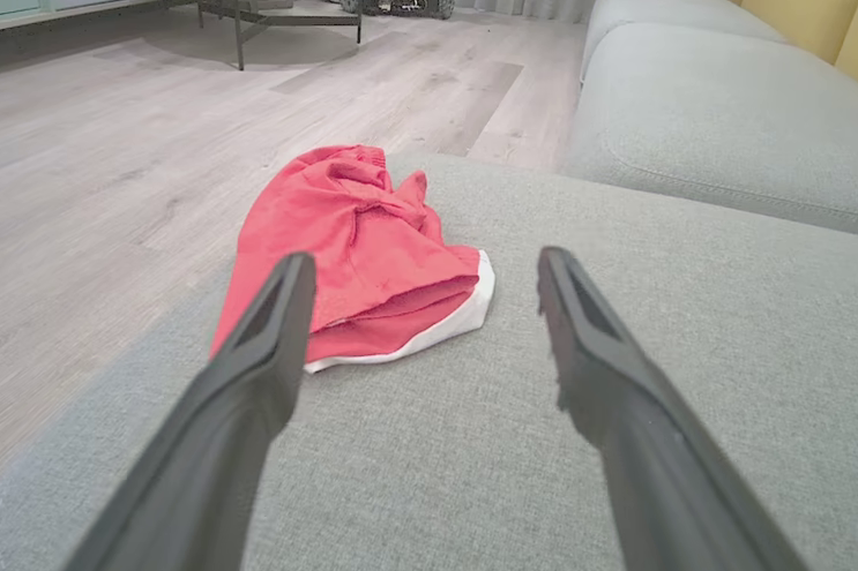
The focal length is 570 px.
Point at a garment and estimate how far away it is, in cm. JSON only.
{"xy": [404, 287], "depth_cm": 30.7}
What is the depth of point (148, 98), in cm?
169.2
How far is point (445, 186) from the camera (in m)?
0.50
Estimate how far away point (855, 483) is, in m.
0.25
